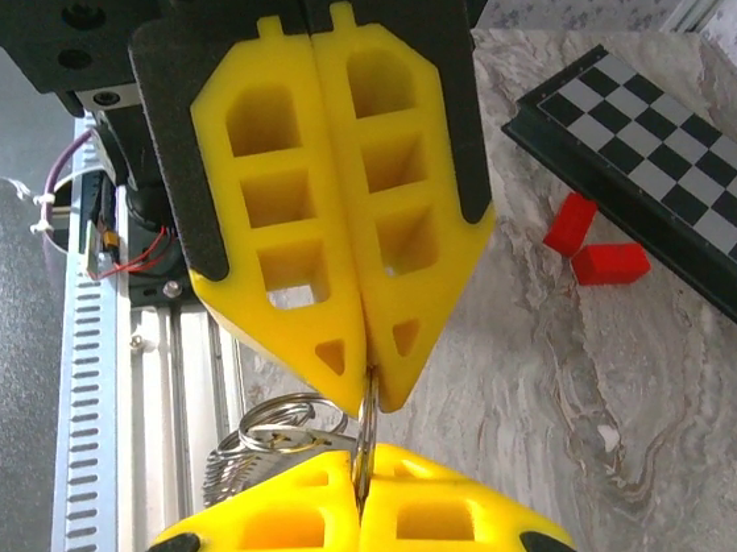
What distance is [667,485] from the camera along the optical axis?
418 mm

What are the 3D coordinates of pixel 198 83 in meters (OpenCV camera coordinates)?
(-0.025, -0.028, 0.074)

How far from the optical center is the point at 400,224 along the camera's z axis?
8.6 cm

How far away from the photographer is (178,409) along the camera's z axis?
0.377 m

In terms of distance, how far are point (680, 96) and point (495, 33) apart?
25.9cm

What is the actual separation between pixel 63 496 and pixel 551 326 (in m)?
0.410

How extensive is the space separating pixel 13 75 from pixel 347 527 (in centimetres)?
60.6

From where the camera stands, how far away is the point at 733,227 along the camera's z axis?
1.710 feet

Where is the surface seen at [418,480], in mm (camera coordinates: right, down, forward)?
(8, 31, 78)

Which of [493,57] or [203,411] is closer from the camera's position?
[203,411]

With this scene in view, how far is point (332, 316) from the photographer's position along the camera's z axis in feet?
0.269

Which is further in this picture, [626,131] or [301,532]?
[626,131]

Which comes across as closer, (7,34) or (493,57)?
(7,34)

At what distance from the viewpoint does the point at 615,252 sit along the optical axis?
1.607 feet

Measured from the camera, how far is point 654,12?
2.617ft

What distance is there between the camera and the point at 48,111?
48.6 cm

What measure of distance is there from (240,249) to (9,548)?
0.365 meters
